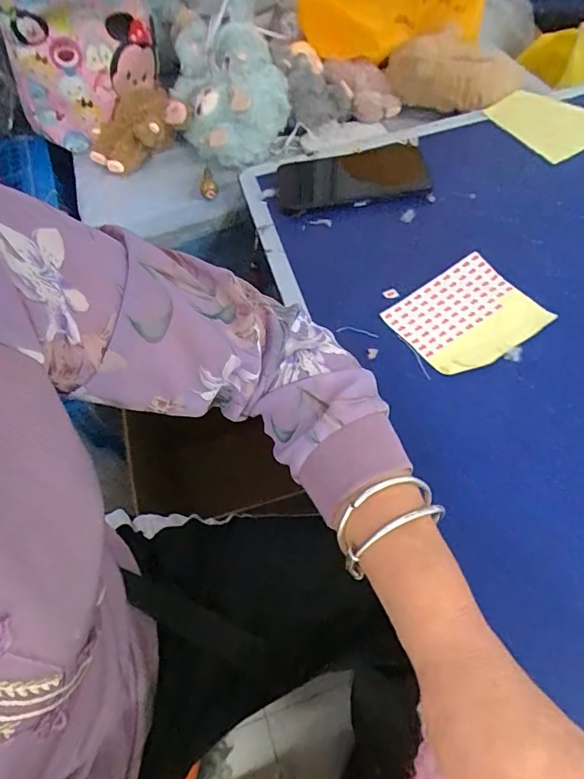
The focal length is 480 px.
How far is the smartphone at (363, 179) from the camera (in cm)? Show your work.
Opposite edges: (275, 194), (426, 165)
Real size across the line of sight ≈ 17.3 cm
Apparent size = √((426 − 275)² + (194 − 165)²) = 154 px
Distance = focal length × real size ÷ apparent size = 480 × 17.3 ÷ 154 = 53.9 cm
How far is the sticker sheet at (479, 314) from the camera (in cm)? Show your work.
Opposite edges: (380, 315), (557, 317)
Real size across the line of sight ≈ 16.2 cm
Apparent size = √((557 − 380)² + (317 − 315)²) = 177 px
Distance = focal length × real size ÷ apparent size = 480 × 16.2 ÷ 177 = 43.9 cm
